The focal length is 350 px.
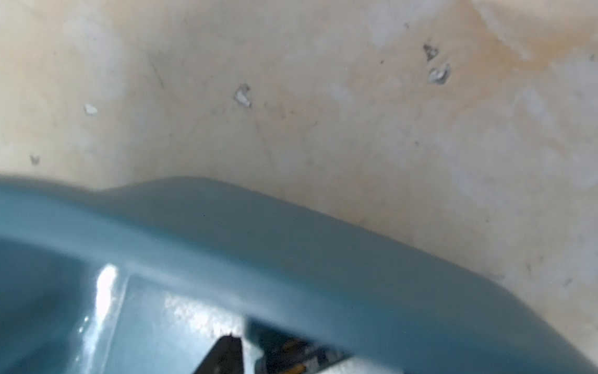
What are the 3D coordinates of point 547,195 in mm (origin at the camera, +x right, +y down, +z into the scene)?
(69, 2, 96)

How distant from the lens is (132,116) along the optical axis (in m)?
0.102

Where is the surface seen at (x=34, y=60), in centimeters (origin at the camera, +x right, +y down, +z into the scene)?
(-7.7, -3.5, 10.1)

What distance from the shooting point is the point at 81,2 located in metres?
0.097

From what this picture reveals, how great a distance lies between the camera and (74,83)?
0.333ft

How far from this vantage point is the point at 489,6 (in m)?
0.089

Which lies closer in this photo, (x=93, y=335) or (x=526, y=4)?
(x=526, y=4)

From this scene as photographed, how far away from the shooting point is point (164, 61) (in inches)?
3.86

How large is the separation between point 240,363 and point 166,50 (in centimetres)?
8.2

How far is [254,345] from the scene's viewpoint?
10.8cm

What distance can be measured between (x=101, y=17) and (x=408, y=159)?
0.310ft

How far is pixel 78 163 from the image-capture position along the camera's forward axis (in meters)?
0.106

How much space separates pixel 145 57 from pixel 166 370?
0.087 m

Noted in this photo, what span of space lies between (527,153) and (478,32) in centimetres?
3.4

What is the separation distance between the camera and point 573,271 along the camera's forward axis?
100mm

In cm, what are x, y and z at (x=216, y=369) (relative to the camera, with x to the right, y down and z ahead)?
(-1.8, 3.8, 8.2)

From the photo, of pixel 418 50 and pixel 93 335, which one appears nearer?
pixel 418 50

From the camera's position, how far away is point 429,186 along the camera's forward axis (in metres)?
0.099

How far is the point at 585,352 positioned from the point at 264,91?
116 millimetres
